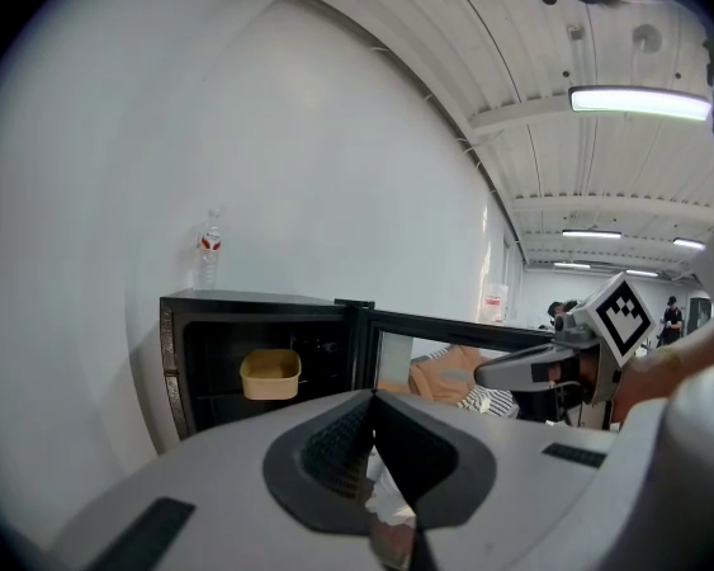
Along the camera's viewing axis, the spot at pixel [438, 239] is one hundred thirty-five centimetres out.
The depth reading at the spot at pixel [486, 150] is one hundred seventy centimetres.
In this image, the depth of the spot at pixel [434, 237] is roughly one hundred thirty-one centimetres.
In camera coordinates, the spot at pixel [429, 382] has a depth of one hundred centimetres.
